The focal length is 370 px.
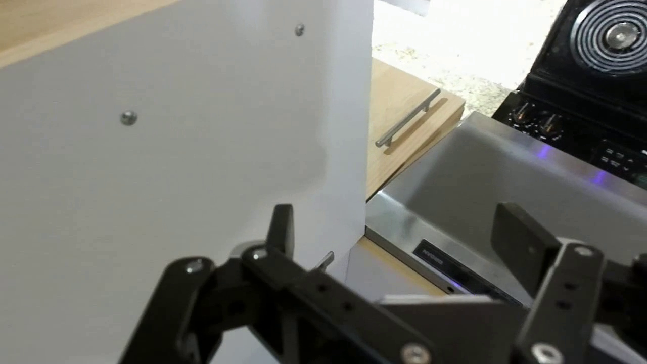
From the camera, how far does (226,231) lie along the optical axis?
0.962ft

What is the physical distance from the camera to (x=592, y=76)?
1.04m

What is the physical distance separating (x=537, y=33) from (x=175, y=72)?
48.23 inches

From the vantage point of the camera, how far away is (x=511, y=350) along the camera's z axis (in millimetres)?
79

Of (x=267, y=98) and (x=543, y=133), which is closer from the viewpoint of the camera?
(x=267, y=98)

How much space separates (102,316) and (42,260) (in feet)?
0.21

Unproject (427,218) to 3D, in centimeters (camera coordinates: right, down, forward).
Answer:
(15.1, 5.3, 54.9)

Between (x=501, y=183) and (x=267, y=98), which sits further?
(x=501, y=183)

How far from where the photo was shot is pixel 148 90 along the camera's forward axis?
0.19 m

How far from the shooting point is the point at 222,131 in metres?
0.25

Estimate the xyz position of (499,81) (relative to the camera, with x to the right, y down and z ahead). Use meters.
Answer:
(0.596, -0.350, 1.277)

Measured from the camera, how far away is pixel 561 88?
1.09 metres

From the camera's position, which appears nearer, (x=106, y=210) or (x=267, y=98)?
(x=106, y=210)

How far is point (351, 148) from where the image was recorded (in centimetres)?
39.9

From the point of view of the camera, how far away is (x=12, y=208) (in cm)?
17.0

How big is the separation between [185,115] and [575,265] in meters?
0.20

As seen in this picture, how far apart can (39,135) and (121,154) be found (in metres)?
0.04
